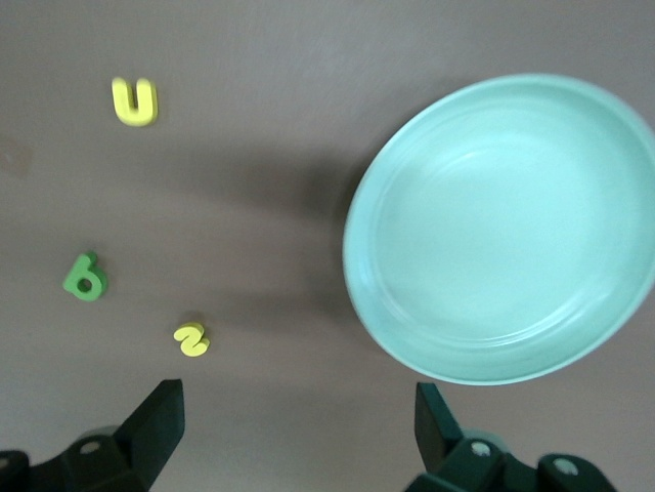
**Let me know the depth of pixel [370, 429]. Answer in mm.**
~322 mm

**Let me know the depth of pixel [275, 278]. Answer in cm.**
~28.0 cm

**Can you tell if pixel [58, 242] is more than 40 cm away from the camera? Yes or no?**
no

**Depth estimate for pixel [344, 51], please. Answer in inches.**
~9.2 in

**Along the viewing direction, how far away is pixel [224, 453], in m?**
~0.332 m

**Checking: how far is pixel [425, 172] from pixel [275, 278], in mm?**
~124 mm

